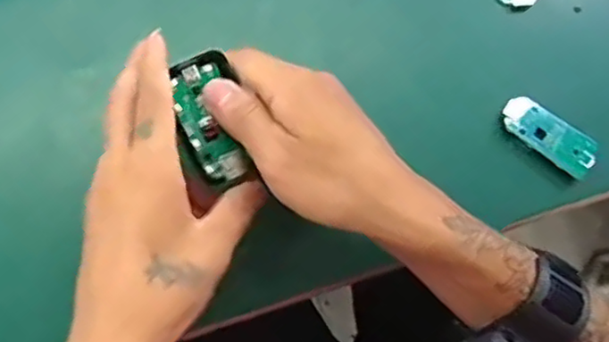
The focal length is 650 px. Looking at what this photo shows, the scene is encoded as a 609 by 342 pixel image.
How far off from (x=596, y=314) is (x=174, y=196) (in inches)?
9.07

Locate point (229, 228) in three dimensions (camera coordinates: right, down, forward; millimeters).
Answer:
(-38, 29, 326)

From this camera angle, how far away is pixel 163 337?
28.6cm

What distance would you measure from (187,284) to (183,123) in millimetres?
95

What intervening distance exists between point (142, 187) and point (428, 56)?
0.261m

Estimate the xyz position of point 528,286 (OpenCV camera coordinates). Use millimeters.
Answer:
(112, 59, 347)

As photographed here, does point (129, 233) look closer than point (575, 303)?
Yes

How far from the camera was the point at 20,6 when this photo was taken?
1.605ft

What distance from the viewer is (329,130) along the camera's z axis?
12.73 inches

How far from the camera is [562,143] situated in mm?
444

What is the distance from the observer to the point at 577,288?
35.8 centimetres

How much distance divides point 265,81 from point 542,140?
0.204m

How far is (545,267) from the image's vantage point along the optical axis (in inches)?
14.05

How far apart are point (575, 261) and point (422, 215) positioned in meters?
1.018

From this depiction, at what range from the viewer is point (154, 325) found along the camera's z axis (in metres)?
0.280

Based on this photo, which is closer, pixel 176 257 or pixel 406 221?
pixel 176 257

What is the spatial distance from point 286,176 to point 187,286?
0.239 feet

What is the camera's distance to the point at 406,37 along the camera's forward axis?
0.476 metres

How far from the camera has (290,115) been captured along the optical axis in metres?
0.333

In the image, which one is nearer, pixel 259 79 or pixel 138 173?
pixel 138 173

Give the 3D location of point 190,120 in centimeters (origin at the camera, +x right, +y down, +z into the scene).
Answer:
(-6.2, -2.7, 34.8)
